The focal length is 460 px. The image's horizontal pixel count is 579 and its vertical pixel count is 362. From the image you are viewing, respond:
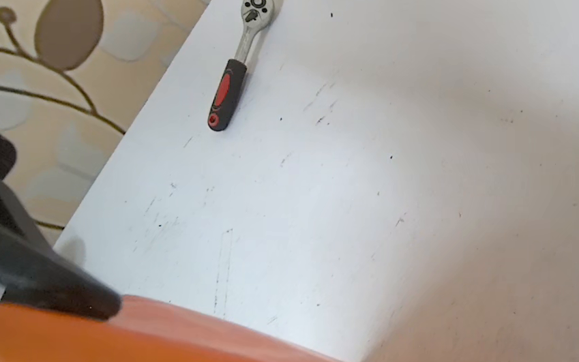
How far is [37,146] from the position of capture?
675mm

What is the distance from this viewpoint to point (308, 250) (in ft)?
1.057

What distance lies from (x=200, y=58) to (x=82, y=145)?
0.688ft

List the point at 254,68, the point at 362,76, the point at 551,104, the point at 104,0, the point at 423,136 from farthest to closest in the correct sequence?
the point at 104,0
the point at 254,68
the point at 362,76
the point at 423,136
the point at 551,104

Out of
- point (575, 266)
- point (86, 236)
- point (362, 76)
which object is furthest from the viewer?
point (86, 236)

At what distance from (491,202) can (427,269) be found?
0.050 meters

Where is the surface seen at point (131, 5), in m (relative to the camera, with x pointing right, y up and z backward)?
(-0.181, 0.205, -0.673)

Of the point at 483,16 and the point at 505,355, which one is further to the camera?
the point at 483,16

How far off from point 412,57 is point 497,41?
0.224 feet

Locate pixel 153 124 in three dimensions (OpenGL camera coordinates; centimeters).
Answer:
(-14.0, 5.8, -59.2)

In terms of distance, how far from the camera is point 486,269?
218mm

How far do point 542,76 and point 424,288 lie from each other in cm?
13.4

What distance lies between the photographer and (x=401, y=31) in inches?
13.81

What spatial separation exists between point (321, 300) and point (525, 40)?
0.200 metres

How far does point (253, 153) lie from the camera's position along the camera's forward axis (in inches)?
16.67

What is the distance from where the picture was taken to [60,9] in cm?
64.5

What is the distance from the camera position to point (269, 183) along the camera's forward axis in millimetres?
387

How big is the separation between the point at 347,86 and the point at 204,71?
0.774ft

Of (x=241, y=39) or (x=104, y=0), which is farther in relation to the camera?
(x=104, y=0)

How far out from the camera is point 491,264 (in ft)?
0.712

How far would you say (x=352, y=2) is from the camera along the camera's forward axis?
0.416 metres

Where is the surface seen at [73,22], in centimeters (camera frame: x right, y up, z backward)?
(-23.5, 17.3, -65.4)
